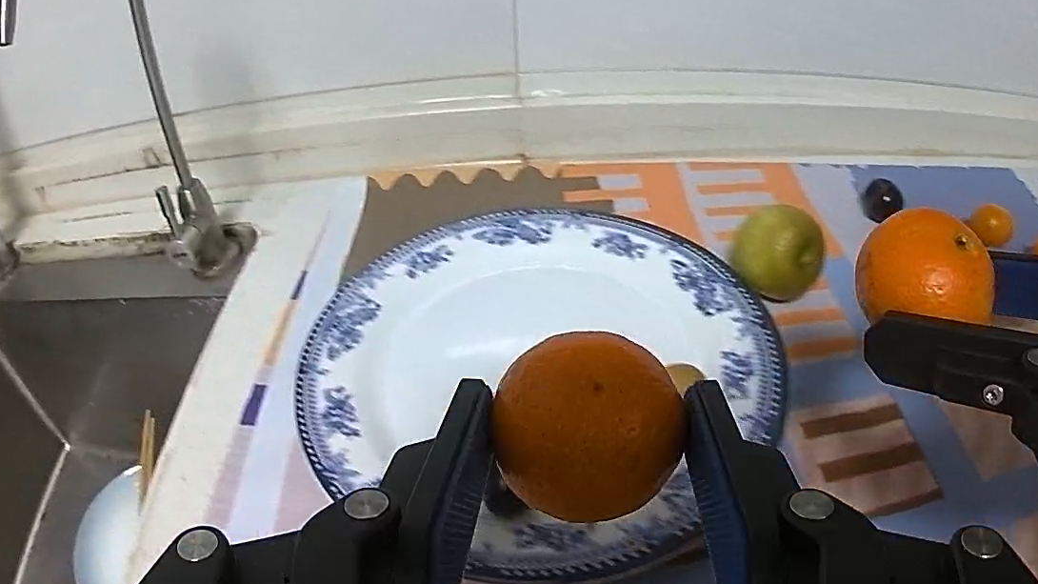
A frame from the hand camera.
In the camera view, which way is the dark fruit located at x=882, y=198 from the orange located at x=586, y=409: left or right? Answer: Right
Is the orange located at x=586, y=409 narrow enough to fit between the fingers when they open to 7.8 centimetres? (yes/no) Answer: Yes
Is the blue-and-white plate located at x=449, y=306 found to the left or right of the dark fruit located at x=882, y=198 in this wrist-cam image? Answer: Left
